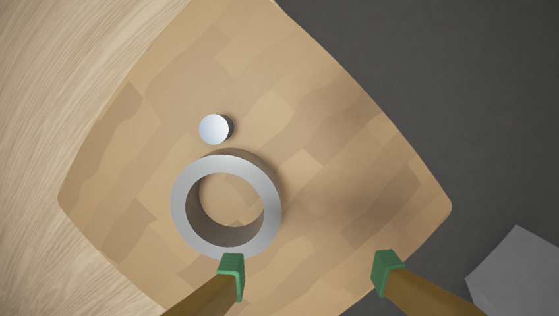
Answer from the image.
> For the cylinder seen at (216, 128) and the spot at pixel (383, 237), whose distance to the camera is larger?
The spot at pixel (383, 237).
> How much distance separates the camera from the spot at pixel (18, 133)?
0.256 m.
> The spot at pixel (439, 232) is how far from the camera?
1.121 m.
> Does the spot at pixel (49, 218) appear deeper in the image than the spot at pixel (358, 58)?
No.
> How far back from the lens is the spot at pixel (45, 116)?
0.254 m.
> I need the actual distance from the cylinder seen at (216, 128) to the spot at pixel (18, 133), not the on-screen one.
0.367 m.
